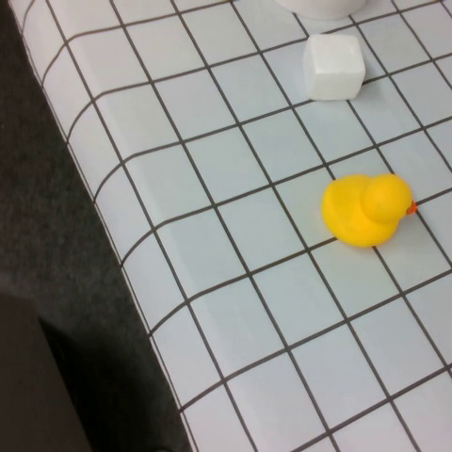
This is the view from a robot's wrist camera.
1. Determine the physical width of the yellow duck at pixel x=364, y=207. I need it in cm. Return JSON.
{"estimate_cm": 6.1}
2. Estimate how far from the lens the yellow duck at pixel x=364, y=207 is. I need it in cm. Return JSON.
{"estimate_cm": 34.8}
